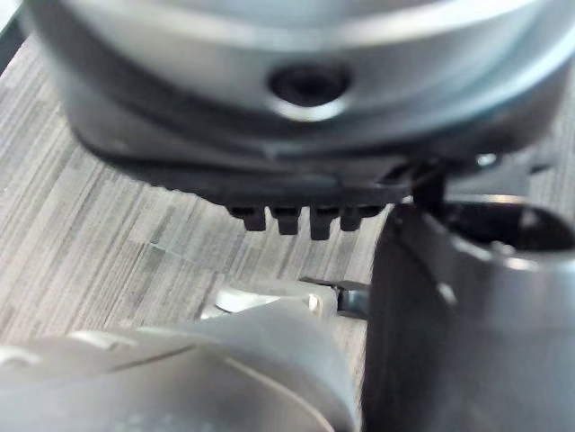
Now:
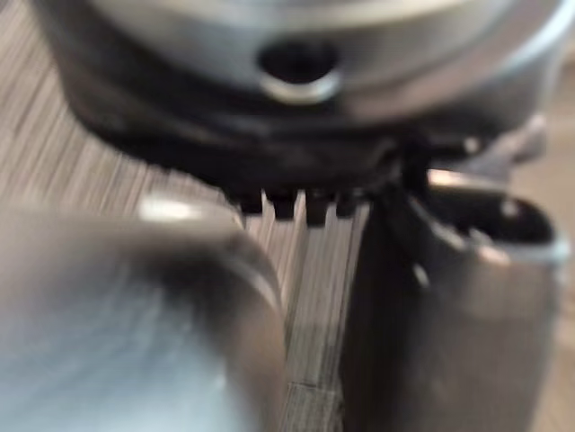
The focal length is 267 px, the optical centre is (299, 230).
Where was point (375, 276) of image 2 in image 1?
on the gripper
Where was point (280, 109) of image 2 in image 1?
moved
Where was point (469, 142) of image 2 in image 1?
moved
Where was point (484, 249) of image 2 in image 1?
moved
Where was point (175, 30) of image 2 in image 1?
moved
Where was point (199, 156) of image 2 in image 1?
on the gripper
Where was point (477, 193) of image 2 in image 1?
moved
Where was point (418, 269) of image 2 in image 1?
moved
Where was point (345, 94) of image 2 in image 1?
moved
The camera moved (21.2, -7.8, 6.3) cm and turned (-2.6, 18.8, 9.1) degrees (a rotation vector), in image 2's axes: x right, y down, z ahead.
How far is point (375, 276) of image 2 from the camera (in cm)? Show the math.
In image 1: it moves with the camera, so can't triangulate
Depth ≈ 5.2 cm
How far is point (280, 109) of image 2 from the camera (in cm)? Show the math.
In image 1: it moved, so can't triangulate
Depth ≈ 4.2 cm
